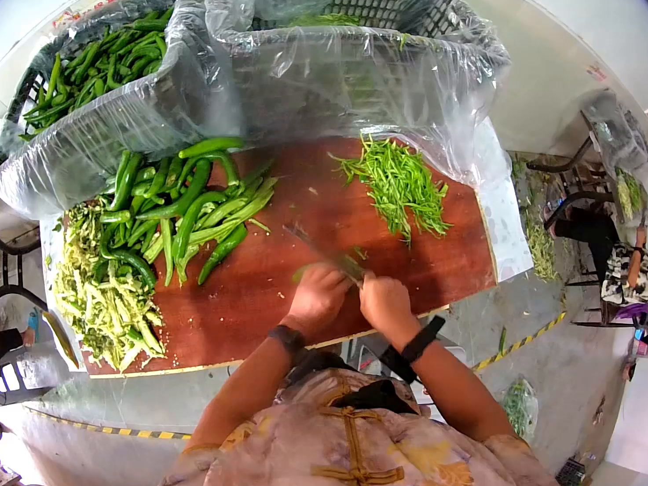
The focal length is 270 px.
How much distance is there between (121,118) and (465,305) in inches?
59.27

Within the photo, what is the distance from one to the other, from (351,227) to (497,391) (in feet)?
5.287

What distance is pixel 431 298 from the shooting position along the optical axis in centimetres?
51.9

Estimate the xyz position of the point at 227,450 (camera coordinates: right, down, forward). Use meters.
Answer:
(-0.085, 0.182, 0.175)

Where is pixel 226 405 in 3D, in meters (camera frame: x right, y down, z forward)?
(-0.121, 0.201, 0.276)

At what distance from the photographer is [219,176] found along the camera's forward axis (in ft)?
1.577

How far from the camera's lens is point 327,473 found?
16.0cm

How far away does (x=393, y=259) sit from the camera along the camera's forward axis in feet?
1.678

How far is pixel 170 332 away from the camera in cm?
43.1

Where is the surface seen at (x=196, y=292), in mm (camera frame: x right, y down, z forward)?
(-233, 89, 450)

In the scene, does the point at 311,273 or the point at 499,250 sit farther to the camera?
the point at 499,250

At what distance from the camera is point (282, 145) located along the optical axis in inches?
20.00

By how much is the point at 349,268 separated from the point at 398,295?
0.129 meters

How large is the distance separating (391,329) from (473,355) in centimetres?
125.2

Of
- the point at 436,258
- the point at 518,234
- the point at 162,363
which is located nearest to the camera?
the point at 162,363

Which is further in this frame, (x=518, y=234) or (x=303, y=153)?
(x=518, y=234)

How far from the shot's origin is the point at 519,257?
579 mm

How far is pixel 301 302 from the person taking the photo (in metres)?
0.442

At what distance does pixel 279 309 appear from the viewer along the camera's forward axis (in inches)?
18.70

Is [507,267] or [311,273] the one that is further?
[507,267]

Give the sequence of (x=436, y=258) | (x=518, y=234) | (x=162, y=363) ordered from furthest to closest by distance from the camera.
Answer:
1. (x=518, y=234)
2. (x=436, y=258)
3. (x=162, y=363)

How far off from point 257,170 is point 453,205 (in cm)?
42.4

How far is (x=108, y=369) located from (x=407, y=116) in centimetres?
76.5
